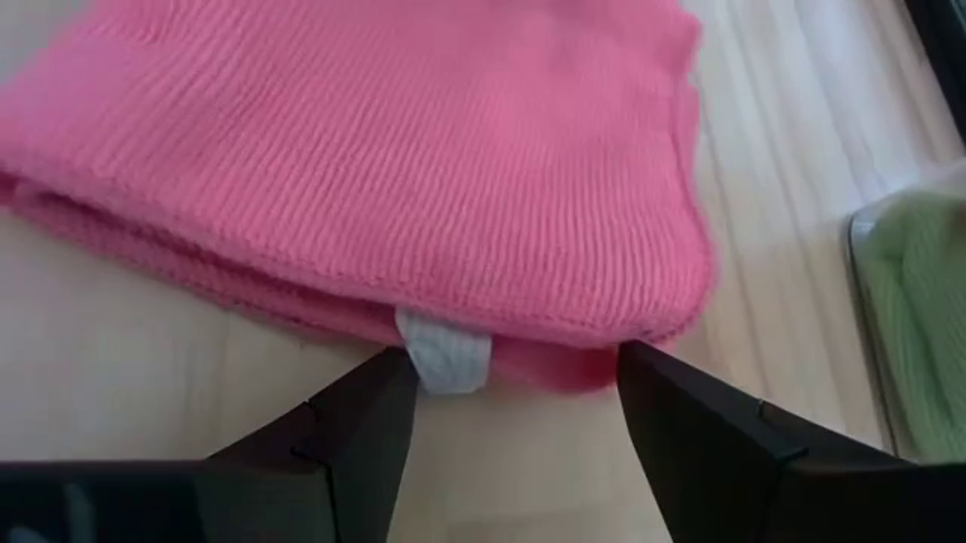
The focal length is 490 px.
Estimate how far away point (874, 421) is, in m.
0.180
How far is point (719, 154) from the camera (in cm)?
19.1
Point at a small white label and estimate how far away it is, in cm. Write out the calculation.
Pixel: (443, 356)
Opposite edges: (404, 347), (488, 372)
Size in pixels = √((488 - 404)² + (372 - 347)²) = 88 px
Physical size ≈ 1.9 cm
Depth = focal length · physical size / size in pixels = 490 · 1.9 / 88 = 10.6 cm
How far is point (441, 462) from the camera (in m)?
0.111
